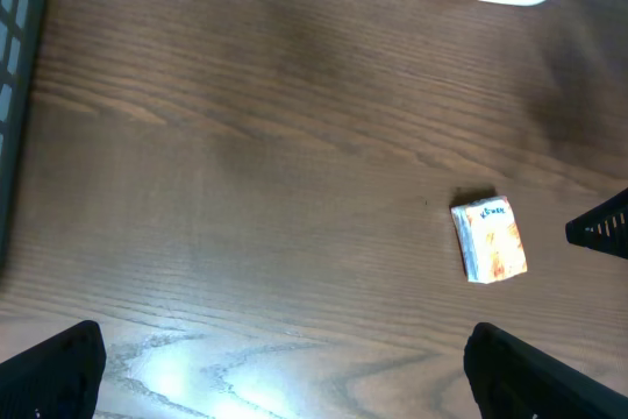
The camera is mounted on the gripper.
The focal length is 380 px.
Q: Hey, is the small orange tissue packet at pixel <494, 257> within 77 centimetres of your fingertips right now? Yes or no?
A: Yes
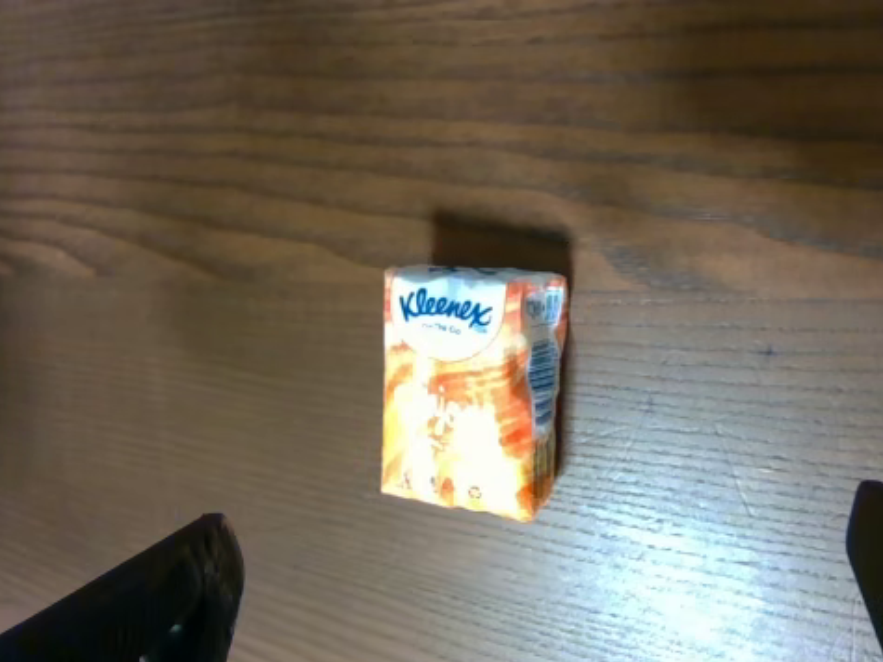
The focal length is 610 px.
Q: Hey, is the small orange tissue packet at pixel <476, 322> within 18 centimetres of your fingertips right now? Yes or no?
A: Yes
